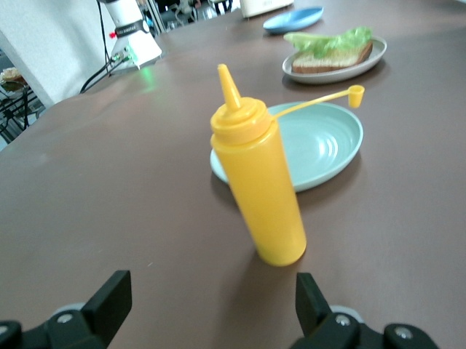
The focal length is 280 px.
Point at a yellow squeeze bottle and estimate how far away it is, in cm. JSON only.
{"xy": [246, 143], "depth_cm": 17.4}
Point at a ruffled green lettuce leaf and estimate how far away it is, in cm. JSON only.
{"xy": [358, 36], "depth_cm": 55.3}
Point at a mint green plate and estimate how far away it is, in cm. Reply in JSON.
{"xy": [321, 134], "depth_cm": 39.1}
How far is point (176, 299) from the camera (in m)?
0.262
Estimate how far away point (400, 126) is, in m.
0.367
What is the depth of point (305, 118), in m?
0.423
